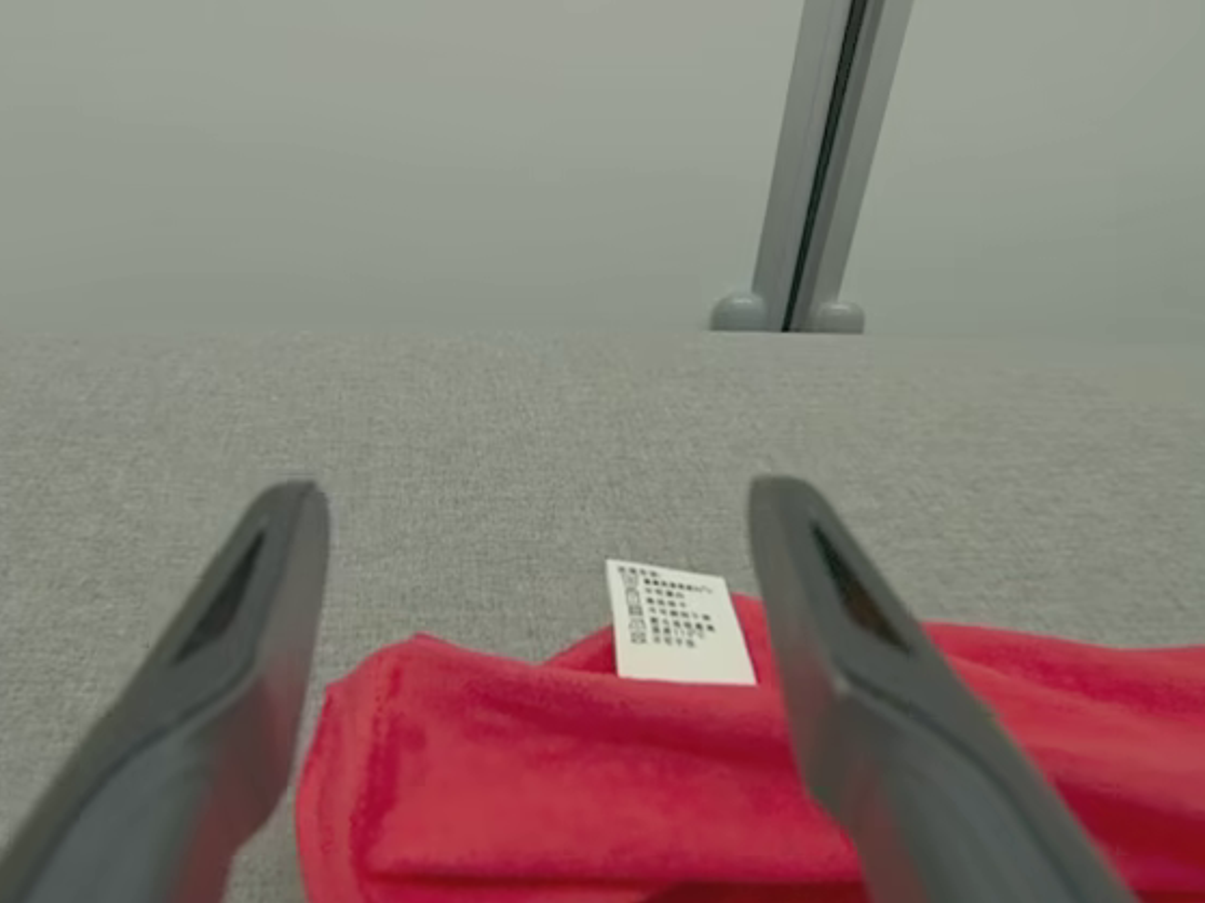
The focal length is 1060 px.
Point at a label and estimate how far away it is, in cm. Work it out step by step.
Position in the image: (674, 612)
Edges: (614, 622), (737, 622)
Size in the image = 737 - 614 = 123 px
Real size: about 2.4 cm
Depth = focal length * real size / size in the image = 1060 * 2.4 / 123 = 20.7 cm
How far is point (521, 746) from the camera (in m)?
0.187
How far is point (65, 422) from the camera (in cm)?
34.1
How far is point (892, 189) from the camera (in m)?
0.741
